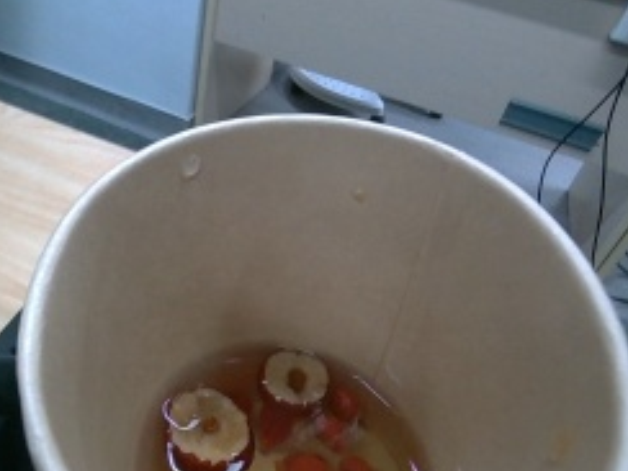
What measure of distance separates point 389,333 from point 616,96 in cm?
138.7

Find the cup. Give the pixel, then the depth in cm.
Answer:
(472,294), 9.9 cm

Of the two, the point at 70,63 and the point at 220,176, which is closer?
the point at 220,176

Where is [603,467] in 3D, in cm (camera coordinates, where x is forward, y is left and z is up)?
(6.6, -3.2, -2.6)

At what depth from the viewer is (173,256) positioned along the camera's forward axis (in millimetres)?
102

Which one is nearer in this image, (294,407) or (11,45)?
(294,407)

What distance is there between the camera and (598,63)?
1288 mm

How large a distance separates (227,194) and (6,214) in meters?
0.338

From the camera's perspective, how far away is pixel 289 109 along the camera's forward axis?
200.2 cm

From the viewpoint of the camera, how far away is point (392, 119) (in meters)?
2.120

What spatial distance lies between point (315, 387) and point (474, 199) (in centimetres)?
6.4

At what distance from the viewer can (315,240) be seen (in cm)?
12.1

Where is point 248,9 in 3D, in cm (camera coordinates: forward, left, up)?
(145.5, 17.3, 58.6)

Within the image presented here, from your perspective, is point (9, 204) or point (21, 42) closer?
point (9, 204)

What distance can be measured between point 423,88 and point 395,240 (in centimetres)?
139.7

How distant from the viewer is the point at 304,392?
134 mm

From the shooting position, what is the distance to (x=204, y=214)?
104mm

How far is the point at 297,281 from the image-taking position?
5.08 inches
